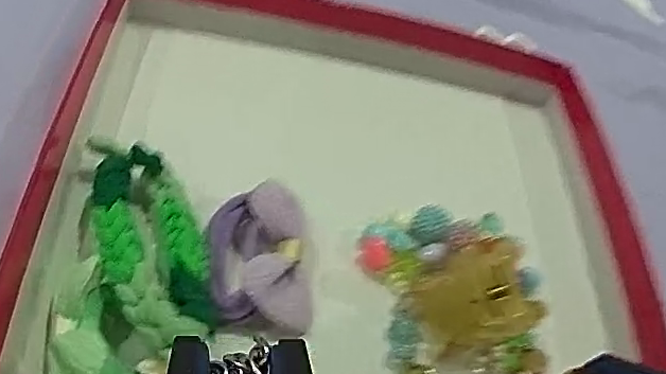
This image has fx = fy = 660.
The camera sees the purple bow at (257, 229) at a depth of 8.2 inches.
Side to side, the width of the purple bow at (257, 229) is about 1.1 inches.
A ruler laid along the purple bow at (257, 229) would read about 1.7 inches.
